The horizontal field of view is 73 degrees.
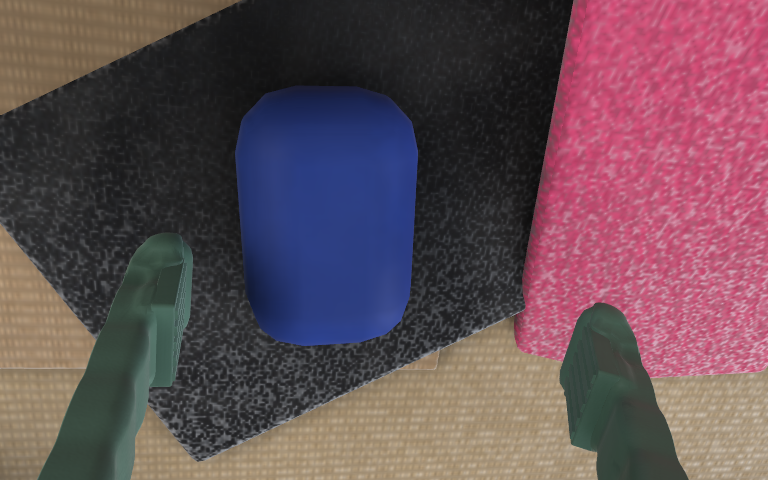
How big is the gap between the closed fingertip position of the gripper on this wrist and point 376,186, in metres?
0.043

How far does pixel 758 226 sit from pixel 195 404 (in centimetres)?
25.2

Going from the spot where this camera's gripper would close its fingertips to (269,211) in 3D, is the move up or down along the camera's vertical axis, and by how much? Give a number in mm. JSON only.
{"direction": "up", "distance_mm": 32}

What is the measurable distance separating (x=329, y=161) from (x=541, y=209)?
9.6cm

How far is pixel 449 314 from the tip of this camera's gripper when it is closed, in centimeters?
7.1

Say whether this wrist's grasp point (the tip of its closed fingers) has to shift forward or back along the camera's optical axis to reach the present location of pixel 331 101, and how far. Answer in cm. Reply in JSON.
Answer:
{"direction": "back", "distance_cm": 1.9}

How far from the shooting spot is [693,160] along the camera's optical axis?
0.633ft

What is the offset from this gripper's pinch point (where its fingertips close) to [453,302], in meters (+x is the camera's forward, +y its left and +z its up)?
(0.061, -0.031, -0.005)

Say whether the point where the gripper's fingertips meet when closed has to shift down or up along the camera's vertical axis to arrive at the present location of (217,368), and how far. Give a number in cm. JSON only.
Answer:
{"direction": "down", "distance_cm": 3.3}

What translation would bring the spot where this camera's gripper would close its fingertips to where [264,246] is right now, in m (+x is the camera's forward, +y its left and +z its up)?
(-0.012, 0.037, 0.022)

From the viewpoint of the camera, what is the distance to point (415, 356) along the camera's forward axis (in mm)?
244

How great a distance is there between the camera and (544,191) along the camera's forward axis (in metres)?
0.202

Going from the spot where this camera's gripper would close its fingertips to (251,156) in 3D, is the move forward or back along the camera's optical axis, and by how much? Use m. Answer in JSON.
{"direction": "back", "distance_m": 0.020}

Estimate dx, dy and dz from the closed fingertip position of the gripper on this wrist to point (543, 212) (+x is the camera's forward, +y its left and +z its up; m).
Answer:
(0.033, -0.063, 0.035)

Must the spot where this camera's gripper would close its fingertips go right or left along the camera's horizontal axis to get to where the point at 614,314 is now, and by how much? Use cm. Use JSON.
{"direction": "right", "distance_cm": 7.2}

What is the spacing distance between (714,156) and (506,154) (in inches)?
2.95

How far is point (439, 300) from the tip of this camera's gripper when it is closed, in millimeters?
65

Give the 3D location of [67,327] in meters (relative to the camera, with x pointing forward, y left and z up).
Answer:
(0.213, 0.129, -0.036)

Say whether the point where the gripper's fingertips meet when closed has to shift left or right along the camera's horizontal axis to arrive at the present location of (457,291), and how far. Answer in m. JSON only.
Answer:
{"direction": "right", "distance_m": 0.033}

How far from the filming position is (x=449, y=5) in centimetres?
19.0
